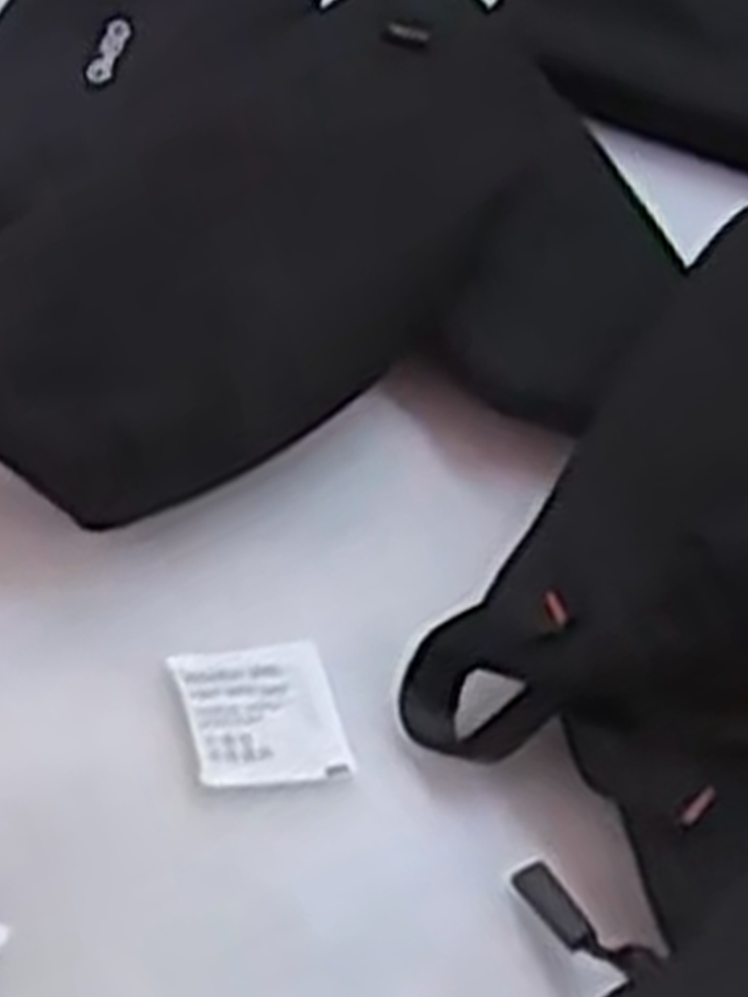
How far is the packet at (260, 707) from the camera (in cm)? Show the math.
Edge pixels: (241, 650), (281, 789)
Physical size ≈ 3.6 cm
Size in pixels = √((281 − 241)² + (789 − 650)²) = 145 px
Focal length ≈ 1900 px
Depth = focal length × physical size ÷ size in pixels = 1900 × 3.6 ÷ 145 = 47.2 cm
